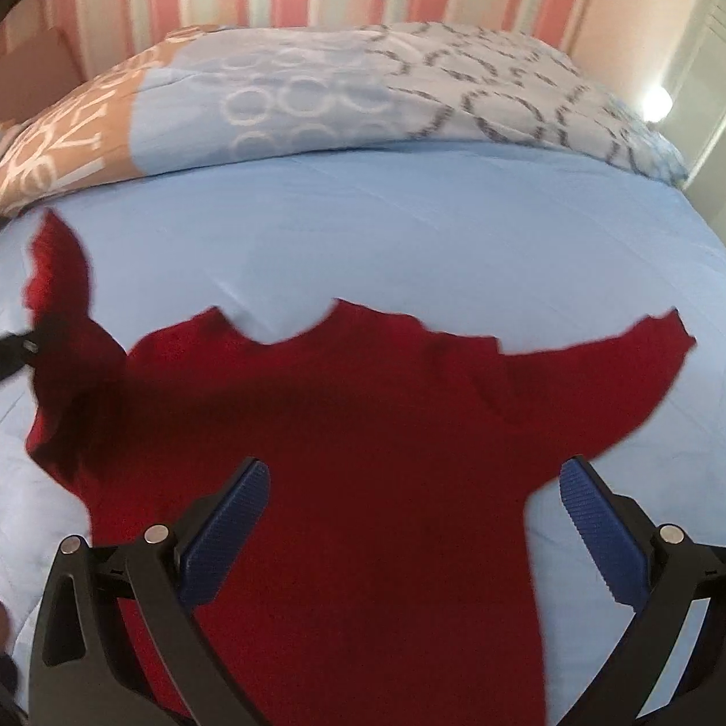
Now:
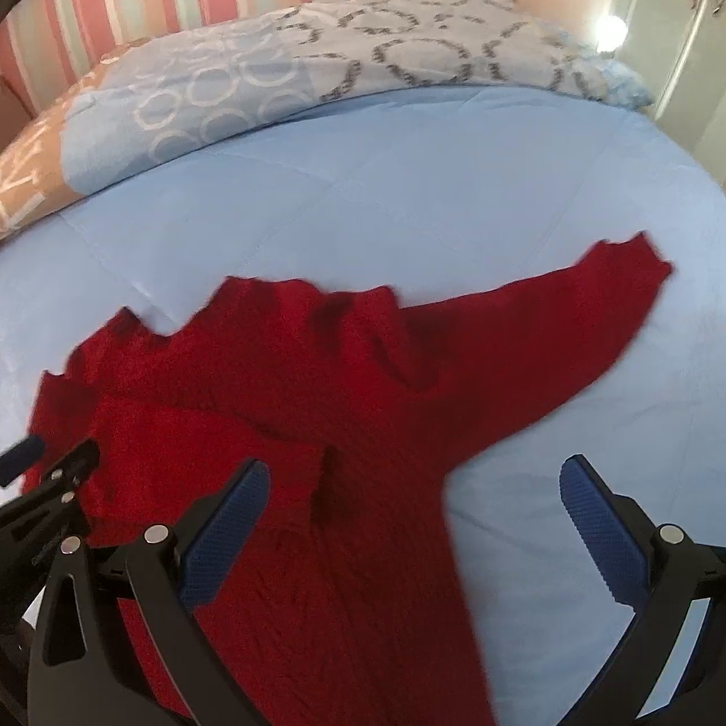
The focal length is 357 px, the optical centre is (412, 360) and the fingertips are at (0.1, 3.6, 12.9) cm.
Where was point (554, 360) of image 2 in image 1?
[607, 411]
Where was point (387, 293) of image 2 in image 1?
[492, 342]
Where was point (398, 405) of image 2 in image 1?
[495, 438]
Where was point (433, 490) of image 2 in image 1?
[516, 510]
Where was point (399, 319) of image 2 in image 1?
[499, 365]
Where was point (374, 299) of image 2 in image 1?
[479, 345]
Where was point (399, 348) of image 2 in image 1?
[497, 389]
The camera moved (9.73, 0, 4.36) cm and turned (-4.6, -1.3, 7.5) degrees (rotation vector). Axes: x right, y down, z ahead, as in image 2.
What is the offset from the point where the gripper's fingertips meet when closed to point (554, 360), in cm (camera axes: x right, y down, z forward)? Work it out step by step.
In image 1: (607, 411)
Lens distortion: too large to triangulate
Depth by eye ≈ 28.9 cm
Right of the camera ≈ 12.1 cm
Down from the camera ≈ 0.0 cm
From the fingertips = (right, down, depth) − fingertips = (12.1, 0.0, 28.9) − (0.1, 3.6, 12.9) = (12.0, -3.6, 16.0) cm
Is that point where the fingertips would close? no
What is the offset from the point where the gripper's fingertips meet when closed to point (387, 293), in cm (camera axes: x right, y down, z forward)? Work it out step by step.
In image 1: (492, 342)
Lens distortion: small
Corrected for the turn = (492, 342) rotated by (4.6, 1.3, -7.5) degrees = (496, 302)
Shift in x = 496 − 387 = 109 px
Pixels from centre = 496 − 412 = 84 px
Depth = (focal length × move right − pixels from centre × move ahead) ÷ shift = (357 × 9.73 − 84 × 4.36) ÷ 109 = (3473.61 − 366.24) ÷ 109 = 3107.37 ÷ 109 = 28.5 cm
Right of the camera = (x − centre x) × depth ÷ focal length = (387 − 412) × 28.5 ÷ 357 = -2.0 cm
Down from the camera = (y − centre y) × depth ÷ focal length = (293 − 360) × 28.5 ÷ 357 = -5.3 cm
From the fingertips = (right, down, depth) − fingertips = (-2.0, -5.3, 28.5) − (0.1, 3.6, 12.9) = (-2.1, -8.9, 15.6) cm
Is that point where the fingertips would close? no
